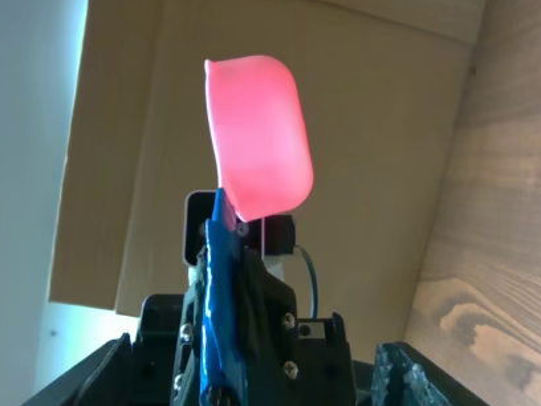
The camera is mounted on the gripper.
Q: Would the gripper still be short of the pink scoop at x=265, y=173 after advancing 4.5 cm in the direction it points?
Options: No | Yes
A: Yes
